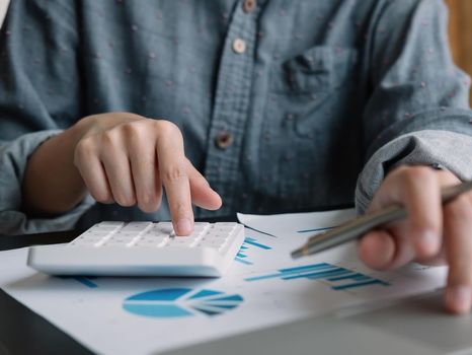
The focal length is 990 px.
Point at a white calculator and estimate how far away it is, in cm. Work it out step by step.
Position in the image: (143, 251)
Edges: (29, 257), (242, 242)
Span in the image = √((242 − 29)² + (257 − 242)²) = 214 px
Actual span ≈ 14.4 cm
Distance = focal length × actual span ÷ span in the image = 990 × 14.4 ÷ 214 = 66.6 cm
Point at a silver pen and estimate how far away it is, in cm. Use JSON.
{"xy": [376, 221], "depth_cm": 61.1}
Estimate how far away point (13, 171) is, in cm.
97.6
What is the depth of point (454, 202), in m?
0.61
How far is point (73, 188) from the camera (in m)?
0.96
